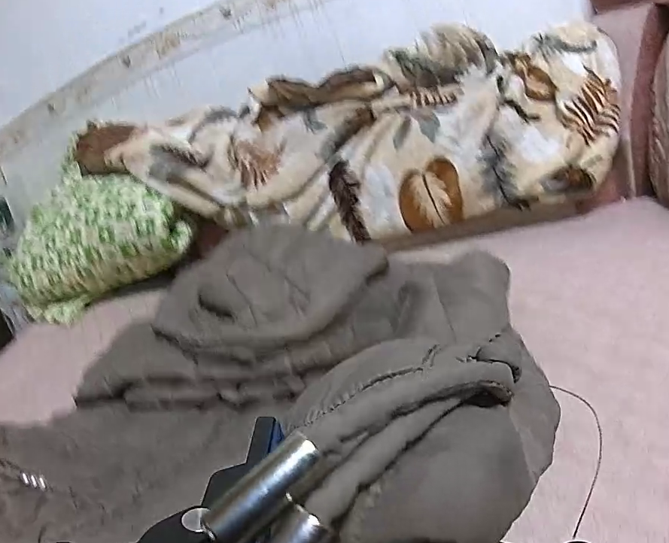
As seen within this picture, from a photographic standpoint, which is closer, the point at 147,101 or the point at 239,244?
the point at 239,244

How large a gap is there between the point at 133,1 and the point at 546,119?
1.021 meters

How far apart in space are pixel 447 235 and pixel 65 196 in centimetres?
82.1

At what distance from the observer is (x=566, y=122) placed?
69.0 centimetres

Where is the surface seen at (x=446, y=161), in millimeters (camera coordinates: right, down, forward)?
(182, -180, 723)

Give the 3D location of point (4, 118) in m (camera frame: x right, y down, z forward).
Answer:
(-1.034, -0.515, 1.145)

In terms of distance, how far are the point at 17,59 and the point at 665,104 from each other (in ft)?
5.323

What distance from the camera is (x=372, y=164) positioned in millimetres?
772

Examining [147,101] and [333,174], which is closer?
[333,174]

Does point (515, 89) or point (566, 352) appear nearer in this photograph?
point (566, 352)

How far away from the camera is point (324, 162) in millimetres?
792

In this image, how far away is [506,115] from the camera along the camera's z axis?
721 mm

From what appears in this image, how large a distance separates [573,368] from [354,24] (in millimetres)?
888

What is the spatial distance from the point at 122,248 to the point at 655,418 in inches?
33.26

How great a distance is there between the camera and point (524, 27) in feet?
2.923

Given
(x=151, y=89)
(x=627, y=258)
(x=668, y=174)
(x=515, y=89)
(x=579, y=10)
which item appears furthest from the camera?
(x=151, y=89)

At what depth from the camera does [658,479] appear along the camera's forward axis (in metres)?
0.227

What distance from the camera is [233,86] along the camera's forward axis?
104.0 centimetres

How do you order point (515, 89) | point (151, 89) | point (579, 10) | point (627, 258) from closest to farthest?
1. point (627, 258)
2. point (515, 89)
3. point (579, 10)
4. point (151, 89)

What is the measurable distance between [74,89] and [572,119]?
1.225 meters

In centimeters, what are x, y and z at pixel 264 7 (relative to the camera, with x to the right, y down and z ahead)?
(-15.7, -62.9, 96.1)

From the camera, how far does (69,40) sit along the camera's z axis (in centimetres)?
103.6

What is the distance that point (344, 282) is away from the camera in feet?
1.604
